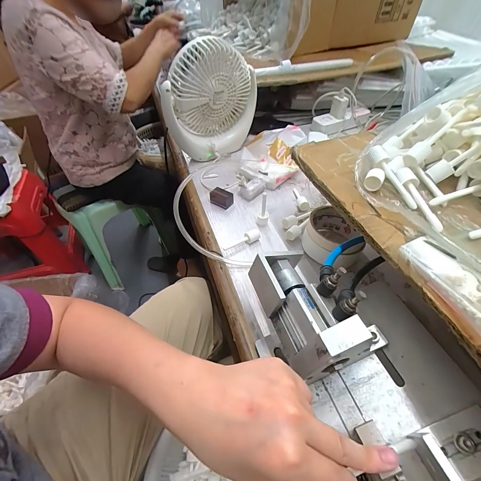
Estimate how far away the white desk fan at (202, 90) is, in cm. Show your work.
Opposite edges: (208, 35), (208, 161)
Real size ≈ 25.7 cm
Apparent size = 161 - 35 = 126 px
Focal length ≈ 260 px
Depth = focal length × real size / apparent size = 260 × 25.7 / 126 = 53.0 cm
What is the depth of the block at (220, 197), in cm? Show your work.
Opposite edges: (209, 192), (233, 203)
Real size ≈ 4.9 cm
Apparent size = √((233 - 209)² + (203 - 192)²) = 26 px
Depth = focal length × real size / apparent size = 260 × 4.9 / 26 = 49.0 cm
